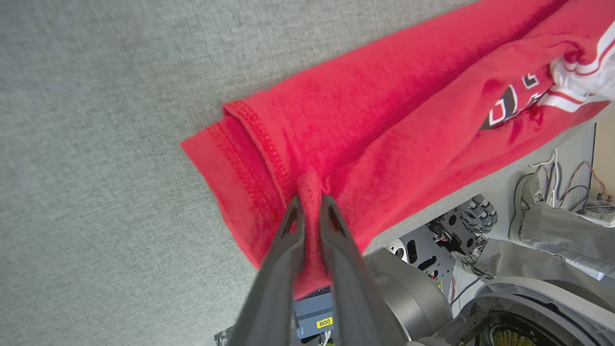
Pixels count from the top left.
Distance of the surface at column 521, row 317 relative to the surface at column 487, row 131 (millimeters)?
It comes to 233 millimeters.
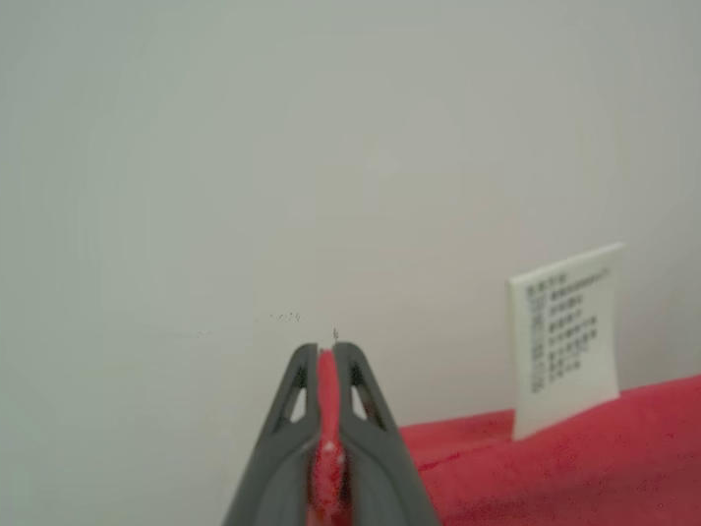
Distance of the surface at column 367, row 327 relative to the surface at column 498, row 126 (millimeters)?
It comes to 156 millimeters.
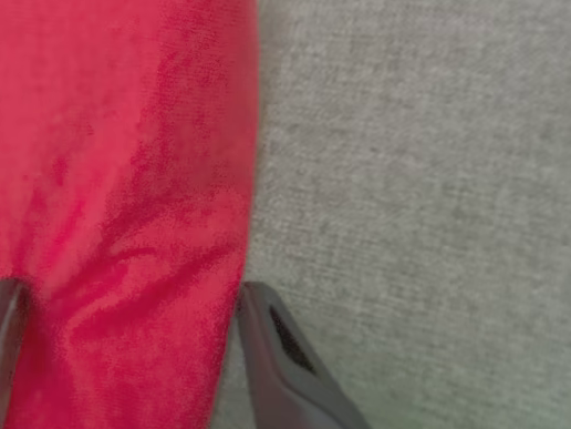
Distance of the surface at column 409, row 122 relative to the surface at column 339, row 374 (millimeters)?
It comes to 49 millimeters.
